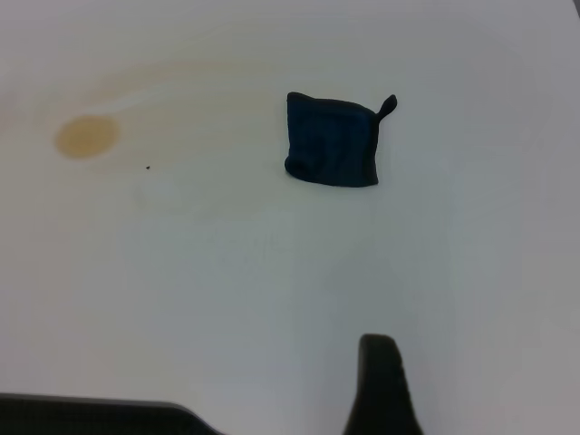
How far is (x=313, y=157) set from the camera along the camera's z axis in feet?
1.942

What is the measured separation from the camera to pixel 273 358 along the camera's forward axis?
479mm

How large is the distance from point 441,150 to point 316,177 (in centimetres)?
14.2

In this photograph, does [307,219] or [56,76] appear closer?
[307,219]

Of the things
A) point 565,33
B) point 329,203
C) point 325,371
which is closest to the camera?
point 325,371

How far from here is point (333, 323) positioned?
0.495 metres

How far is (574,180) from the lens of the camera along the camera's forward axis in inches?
22.79

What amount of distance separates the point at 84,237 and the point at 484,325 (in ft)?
1.265

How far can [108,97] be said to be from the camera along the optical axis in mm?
649

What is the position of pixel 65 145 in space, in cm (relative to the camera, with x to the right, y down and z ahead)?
(-24.1, -8.4, 61.0)

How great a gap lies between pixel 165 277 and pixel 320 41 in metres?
0.368

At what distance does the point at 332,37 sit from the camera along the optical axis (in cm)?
70.2

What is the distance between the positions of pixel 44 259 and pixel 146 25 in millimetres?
347

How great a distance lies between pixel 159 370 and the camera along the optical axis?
1.556 ft

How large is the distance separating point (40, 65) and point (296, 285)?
430mm

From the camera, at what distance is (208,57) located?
68.4 centimetres

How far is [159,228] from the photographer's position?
0.551 metres

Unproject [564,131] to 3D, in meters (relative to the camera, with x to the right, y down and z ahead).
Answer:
(0.308, -0.100, 0.615)

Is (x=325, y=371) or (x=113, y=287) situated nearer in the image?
(x=325, y=371)

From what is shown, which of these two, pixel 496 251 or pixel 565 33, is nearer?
pixel 496 251

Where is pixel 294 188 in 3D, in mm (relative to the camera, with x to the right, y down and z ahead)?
(10, -36, 576)

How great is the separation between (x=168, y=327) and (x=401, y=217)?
0.251 m

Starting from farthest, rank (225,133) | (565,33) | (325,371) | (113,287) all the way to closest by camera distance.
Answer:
1. (565,33)
2. (225,133)
3. (113,287)
4. (325,371)
